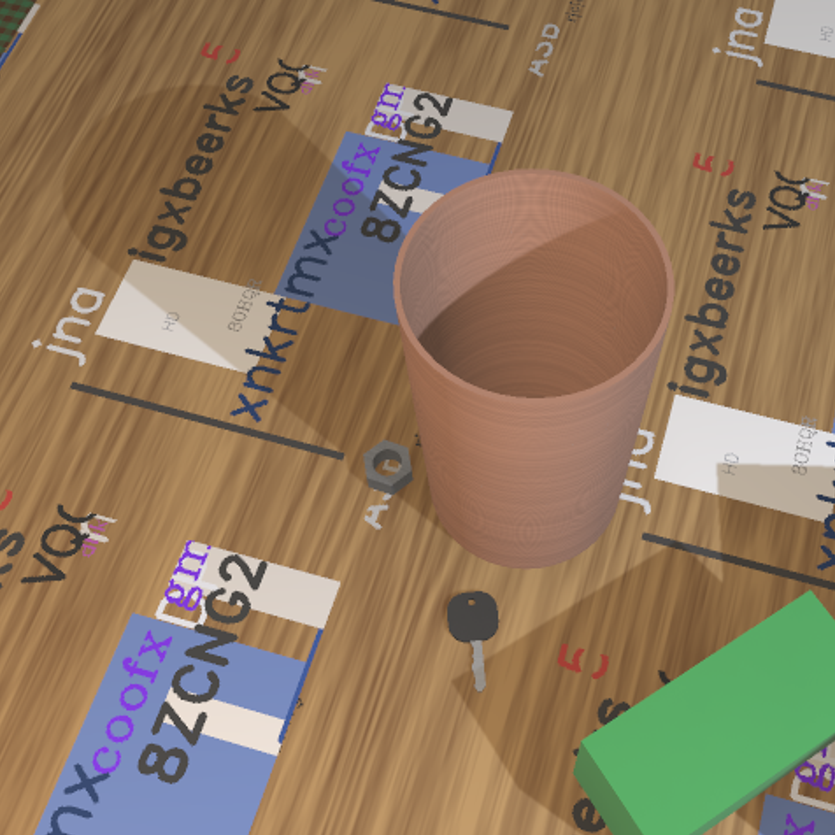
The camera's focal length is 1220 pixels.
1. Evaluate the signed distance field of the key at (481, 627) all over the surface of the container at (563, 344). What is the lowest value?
about 18 mm
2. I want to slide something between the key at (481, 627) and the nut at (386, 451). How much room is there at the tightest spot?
about 71 mm
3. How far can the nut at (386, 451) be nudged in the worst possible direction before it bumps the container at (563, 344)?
about 9 mm
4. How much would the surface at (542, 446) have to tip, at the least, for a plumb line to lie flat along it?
about 1 deg
